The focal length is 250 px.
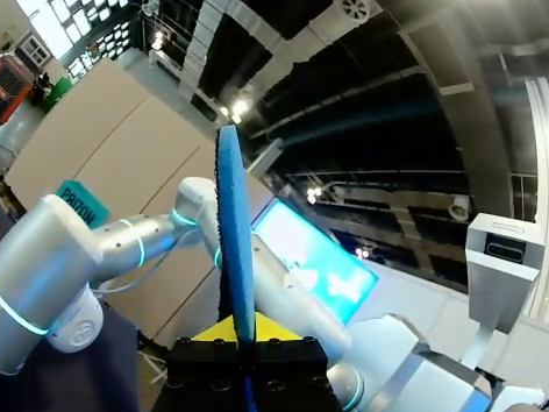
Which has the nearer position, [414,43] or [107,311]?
[107,311]

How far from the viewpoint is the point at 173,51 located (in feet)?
23.288

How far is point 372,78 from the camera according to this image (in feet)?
14.913

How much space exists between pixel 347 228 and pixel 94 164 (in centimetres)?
813.8

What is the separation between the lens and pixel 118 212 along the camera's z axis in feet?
5.828

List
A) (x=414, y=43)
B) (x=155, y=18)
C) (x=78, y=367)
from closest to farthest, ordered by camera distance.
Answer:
1. (x=78, y=367)
2. (x=414, y=43)
3. (x=155, y=18)

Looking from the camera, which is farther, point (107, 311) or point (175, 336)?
point (175, 336)

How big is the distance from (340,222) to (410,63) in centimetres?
597.5

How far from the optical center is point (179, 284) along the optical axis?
6.414 feet

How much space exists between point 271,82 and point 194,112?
12.655 feet

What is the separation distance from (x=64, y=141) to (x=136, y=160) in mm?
823

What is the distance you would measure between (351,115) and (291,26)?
8.500 ft

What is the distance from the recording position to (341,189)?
25.016 feet

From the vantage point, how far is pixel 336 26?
3785mm

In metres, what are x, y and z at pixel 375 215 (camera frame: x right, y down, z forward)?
(3.223, 0.281, 7.409)

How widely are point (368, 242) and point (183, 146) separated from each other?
309.03 inches

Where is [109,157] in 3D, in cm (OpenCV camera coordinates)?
(-143.4, -45.2, 179.2)

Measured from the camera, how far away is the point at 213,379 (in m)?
0.068

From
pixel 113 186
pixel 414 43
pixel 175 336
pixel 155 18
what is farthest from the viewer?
pixel 155 18

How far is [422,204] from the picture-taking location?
229.30 inches

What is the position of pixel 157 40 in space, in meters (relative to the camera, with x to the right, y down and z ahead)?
(-4.097, -6.277, 6.847)

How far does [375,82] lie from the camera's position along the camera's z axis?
179.90 inches

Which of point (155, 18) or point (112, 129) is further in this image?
point (155, 18)
